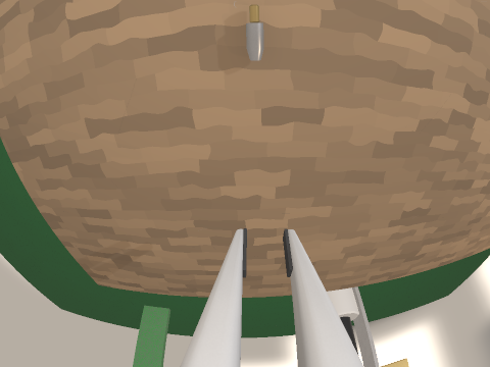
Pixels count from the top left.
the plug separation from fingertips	113 mm
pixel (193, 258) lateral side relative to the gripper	left
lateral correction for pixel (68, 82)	left
